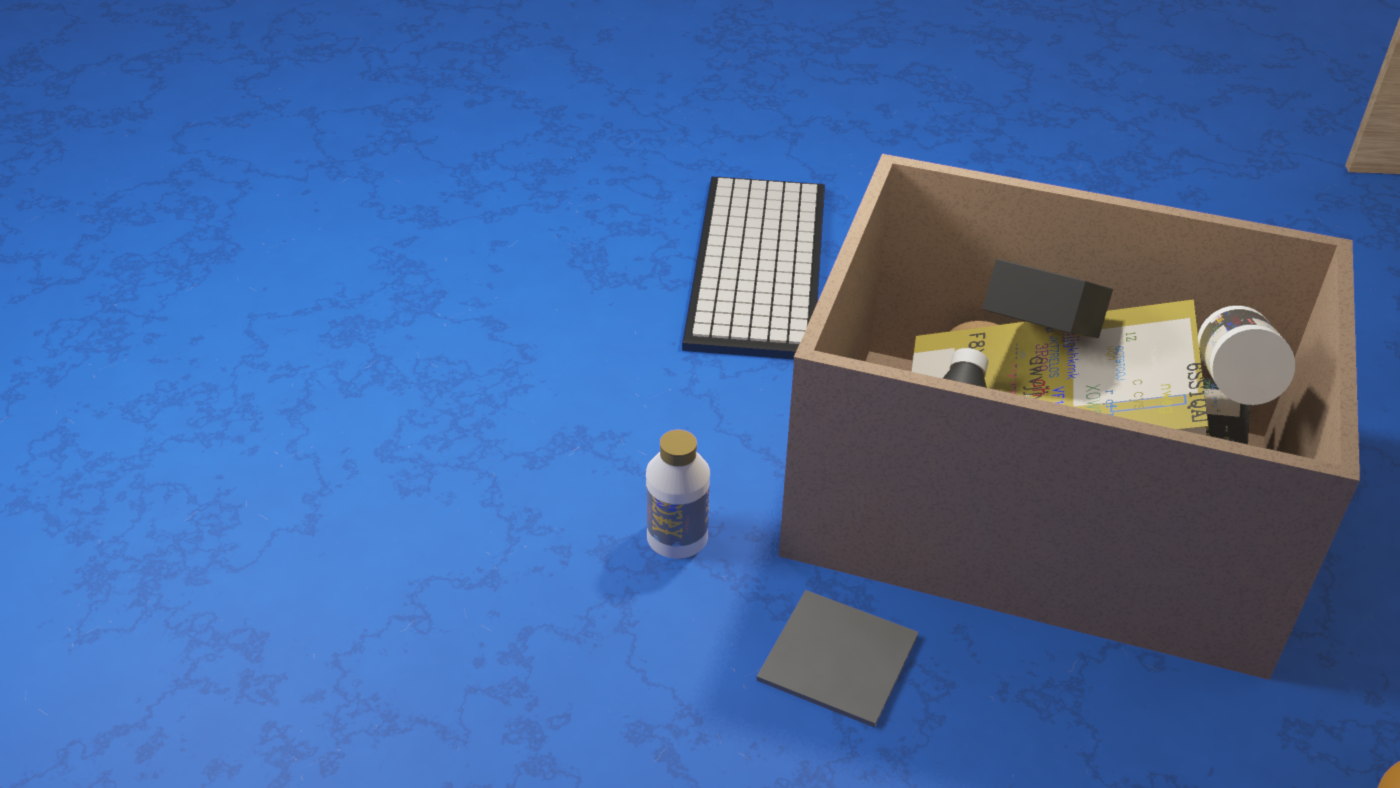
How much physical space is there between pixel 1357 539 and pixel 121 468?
1.09m

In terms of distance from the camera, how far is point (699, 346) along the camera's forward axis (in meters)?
1.40

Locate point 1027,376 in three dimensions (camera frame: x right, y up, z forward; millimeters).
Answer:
(274, 15, 1194)

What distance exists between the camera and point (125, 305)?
1.45 meters

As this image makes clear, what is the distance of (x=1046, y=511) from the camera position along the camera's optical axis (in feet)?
3.55

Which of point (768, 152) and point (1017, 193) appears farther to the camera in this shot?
point (768, 152)

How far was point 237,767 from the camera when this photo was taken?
3.427 feet

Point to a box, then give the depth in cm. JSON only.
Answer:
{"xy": [1047, 299], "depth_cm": 114.2}

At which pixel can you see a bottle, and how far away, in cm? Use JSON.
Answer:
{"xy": [677, 497], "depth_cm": 115.7}

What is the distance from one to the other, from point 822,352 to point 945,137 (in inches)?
29.14

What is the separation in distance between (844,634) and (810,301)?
0.42m

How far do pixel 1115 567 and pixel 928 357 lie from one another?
0.846 feet

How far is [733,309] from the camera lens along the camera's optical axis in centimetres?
144.0

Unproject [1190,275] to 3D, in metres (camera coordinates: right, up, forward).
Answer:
(0.428, 0.103, 1.245)

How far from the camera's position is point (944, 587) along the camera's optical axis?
46.04 inches

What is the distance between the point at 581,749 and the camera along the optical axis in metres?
1.06

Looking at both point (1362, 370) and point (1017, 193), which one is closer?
point (1017, 193)

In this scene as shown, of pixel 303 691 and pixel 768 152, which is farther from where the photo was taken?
pixel 768 152

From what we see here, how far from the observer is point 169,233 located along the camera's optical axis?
1.55 meters
